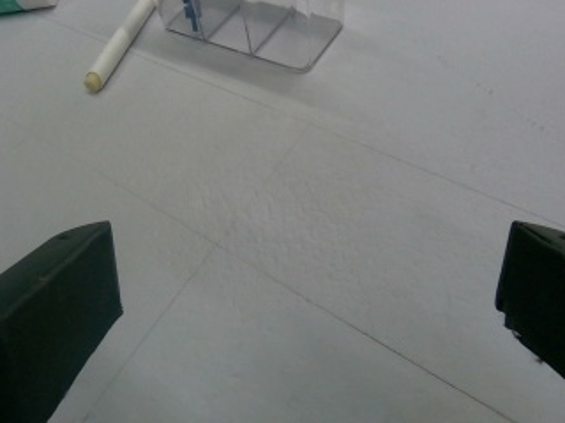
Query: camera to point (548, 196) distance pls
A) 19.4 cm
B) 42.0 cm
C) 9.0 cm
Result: A) 19.4 cm
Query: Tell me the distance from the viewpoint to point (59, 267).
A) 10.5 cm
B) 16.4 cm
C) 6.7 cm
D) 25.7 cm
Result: C) 6.7 cm
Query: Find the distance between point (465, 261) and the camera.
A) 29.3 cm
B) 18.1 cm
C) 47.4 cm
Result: B) 18.1 cm
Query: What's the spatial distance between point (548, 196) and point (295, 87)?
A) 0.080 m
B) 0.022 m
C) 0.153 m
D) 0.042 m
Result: C) 0.153 m
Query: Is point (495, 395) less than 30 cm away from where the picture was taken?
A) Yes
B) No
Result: A) Yes
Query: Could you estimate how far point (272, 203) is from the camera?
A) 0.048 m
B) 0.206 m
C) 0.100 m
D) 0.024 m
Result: B) 0.206 m
